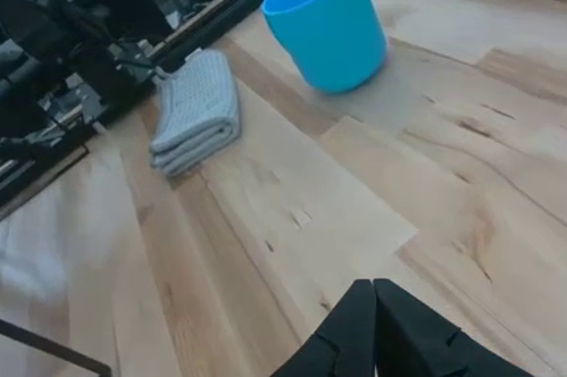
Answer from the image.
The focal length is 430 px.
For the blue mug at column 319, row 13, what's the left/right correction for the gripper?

0.7 in left

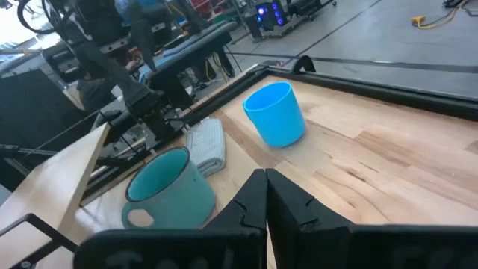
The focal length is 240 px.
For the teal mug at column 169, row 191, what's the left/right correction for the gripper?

4.1 in left

